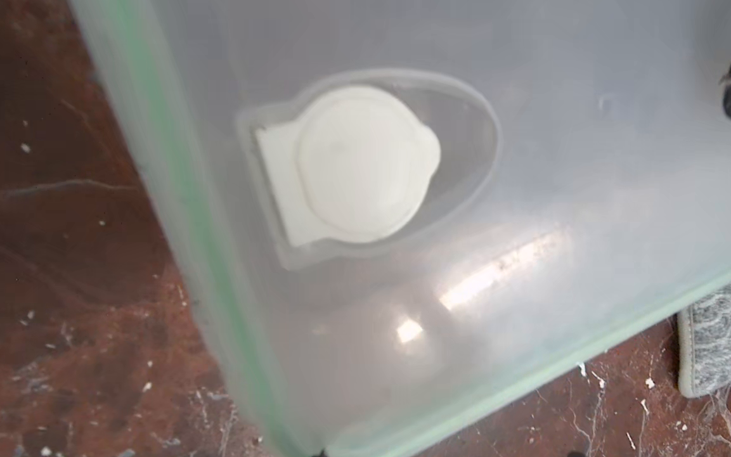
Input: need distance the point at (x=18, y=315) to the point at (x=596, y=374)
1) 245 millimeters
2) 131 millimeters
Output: 1)
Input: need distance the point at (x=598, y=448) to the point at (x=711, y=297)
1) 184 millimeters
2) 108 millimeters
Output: 2)
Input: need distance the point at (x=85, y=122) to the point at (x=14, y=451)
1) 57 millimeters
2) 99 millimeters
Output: 2)
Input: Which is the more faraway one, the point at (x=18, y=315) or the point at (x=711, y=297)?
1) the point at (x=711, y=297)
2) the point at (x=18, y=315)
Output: 1)
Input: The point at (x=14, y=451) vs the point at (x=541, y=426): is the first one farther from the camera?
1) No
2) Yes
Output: 1)
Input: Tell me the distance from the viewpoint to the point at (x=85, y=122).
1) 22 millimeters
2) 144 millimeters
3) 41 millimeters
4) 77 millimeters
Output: 2)
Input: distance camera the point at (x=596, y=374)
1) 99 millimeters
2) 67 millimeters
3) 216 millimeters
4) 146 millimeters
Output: 3)
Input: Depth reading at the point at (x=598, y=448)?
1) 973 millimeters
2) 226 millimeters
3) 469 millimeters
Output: 2)
